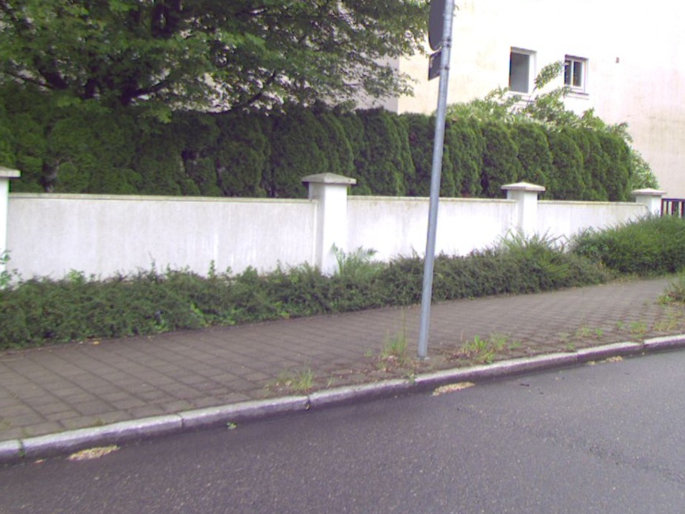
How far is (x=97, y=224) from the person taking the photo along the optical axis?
8009 millimetres

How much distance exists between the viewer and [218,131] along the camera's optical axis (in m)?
9.23

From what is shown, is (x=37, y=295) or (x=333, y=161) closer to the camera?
(x=37, y=295)

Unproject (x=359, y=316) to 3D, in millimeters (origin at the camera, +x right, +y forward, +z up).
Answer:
(199, 8432, -603)

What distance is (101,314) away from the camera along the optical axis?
23.8 feet

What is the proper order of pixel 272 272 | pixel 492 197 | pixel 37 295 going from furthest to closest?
pixel 492 197, pixel 272 272, pixel 37 295

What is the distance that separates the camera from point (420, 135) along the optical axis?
11.4 m

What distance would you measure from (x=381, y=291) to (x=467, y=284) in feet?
4.90

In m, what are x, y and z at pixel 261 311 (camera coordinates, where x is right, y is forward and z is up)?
(-0.83, 8.31, -0.54)

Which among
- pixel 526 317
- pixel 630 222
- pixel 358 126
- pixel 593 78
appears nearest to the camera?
pixel 526 317

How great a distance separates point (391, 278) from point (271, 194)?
74.3 inches

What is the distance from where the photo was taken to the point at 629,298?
31.9ft

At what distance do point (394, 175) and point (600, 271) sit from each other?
3.69 m

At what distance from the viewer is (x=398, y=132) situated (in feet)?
36.2

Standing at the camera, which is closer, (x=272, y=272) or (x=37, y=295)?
(x=37, y=295)

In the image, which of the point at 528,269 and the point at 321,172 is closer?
the point at 321,172

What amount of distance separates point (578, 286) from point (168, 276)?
594cm

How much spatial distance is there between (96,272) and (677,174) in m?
19.4

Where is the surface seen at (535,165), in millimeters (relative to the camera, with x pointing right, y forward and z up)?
(3233, 12854, 1453)

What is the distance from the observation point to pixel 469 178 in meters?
11.9

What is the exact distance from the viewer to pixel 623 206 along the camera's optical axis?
46.2ft

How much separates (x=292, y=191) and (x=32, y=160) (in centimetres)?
303

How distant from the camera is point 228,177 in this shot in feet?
30.3
